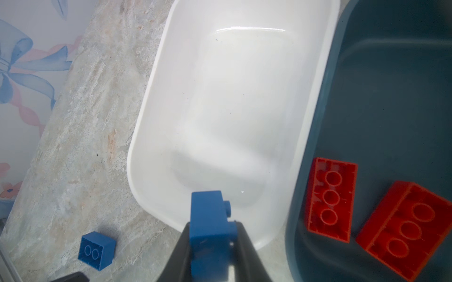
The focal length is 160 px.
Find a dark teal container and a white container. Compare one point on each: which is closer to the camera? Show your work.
Dark teal container: pixel (391, 97), depth ≈ 15.3 cm
White container: pixel (232, 97), depth ≈ 20.7 cm
Depths: 15.3 < 20.7
Closer to the camera: dark teal container
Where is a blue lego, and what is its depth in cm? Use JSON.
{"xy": [210, 220], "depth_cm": 8.0}
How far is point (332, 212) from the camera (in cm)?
14.1
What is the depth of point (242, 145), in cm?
19.5
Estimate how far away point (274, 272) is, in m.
0.170
